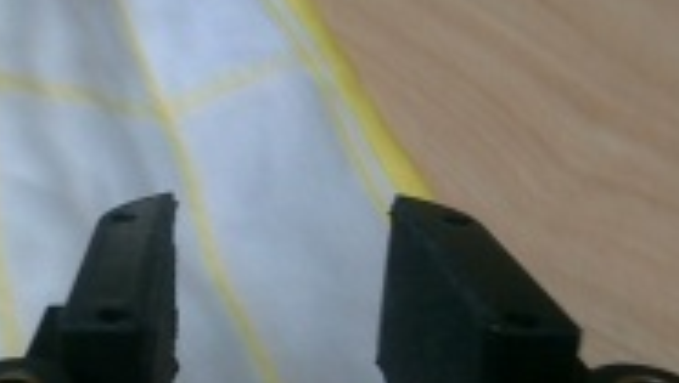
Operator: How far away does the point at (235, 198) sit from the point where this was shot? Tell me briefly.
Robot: The range from the camera to the point at (235, 198) is 16.9 cm.
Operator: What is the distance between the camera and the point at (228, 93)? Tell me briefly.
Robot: The point at (228, 93) appears at a camera distance of 18.7 cm.
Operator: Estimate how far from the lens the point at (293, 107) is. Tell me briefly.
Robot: The distance from the camera to the point at (293, 107) is 18.4 cm.
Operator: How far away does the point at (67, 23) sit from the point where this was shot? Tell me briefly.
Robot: The distance from the camera to the point at (67, 23) is 19.3 cm.
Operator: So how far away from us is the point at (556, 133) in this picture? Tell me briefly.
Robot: In camera coordinates, the point at (556, 133) has a depth of 18.2 cm.
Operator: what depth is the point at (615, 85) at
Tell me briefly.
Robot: The z-distance from the camera to the point at (615, 85) is 19.1 cm.
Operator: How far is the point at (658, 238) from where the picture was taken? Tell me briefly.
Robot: The distance between the lens and the point at (658, 238) is 16.7 cm.
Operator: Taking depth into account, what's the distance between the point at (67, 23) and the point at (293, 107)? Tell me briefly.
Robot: The 3D distance between the point at (67, 23) and the point at (293, 107) comes to 6.2 cm.
